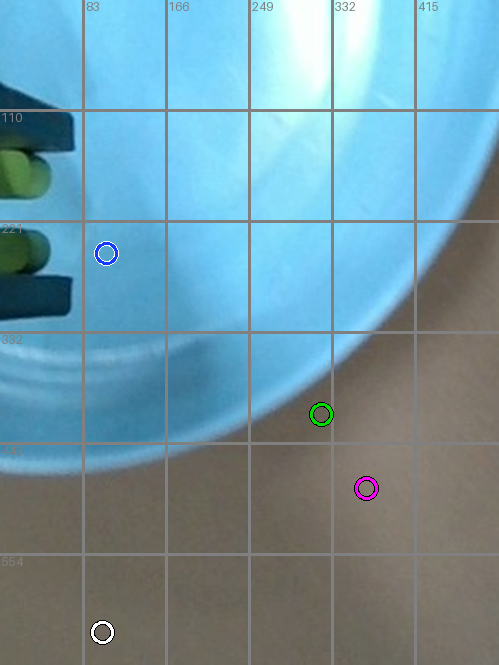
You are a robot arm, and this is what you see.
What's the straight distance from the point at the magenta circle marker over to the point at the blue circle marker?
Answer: 3.0 in
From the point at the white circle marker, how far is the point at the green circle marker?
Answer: 2.8 in
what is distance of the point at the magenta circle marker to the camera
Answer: 7.2 in
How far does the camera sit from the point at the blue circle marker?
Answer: 7.5 in
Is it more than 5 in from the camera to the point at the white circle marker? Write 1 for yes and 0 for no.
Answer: 1
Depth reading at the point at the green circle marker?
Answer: 7.3 in
